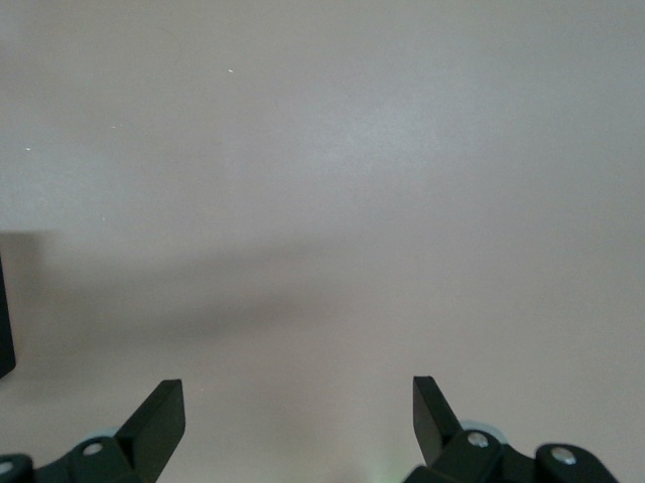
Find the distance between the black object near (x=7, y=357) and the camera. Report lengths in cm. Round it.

about 62 cm

